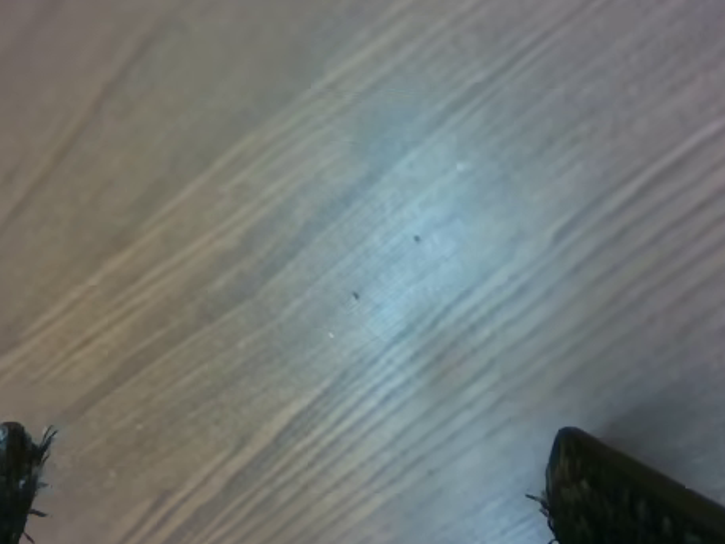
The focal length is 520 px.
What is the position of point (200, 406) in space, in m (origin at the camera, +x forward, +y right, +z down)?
(0.341, -0.110, 0.092)

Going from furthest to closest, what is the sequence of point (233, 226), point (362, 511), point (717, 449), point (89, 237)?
point (89, 237), point (233, 226), point (362, 511), point (717, 449)

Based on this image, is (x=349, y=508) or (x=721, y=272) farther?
(x=349, y=508)

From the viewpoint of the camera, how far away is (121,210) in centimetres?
36.2

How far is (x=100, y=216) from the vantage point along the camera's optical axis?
367mm

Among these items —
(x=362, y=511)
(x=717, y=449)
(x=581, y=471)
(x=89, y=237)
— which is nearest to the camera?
(x=581, y=471)

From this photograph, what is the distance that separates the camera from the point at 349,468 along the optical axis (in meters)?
0.316

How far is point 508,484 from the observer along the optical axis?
29.6 cm

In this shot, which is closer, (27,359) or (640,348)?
(640,348)

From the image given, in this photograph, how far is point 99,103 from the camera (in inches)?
14.60

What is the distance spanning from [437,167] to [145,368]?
24.2cm

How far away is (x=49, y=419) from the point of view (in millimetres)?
372

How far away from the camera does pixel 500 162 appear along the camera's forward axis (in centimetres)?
30.2

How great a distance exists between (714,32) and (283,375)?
0.300 metres

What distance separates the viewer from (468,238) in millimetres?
305

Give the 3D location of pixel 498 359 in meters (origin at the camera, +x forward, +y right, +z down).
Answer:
(0.299, 0.075, 0.049)

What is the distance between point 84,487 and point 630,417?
0.363m

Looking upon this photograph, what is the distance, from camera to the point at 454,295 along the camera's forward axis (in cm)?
30.6

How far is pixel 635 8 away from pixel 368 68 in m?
0.145

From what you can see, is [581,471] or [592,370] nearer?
[581,471]

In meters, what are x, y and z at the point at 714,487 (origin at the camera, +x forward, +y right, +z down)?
(0.274, 0.171, 0.105)

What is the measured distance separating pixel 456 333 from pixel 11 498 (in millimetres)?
250

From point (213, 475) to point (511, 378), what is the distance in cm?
20.2
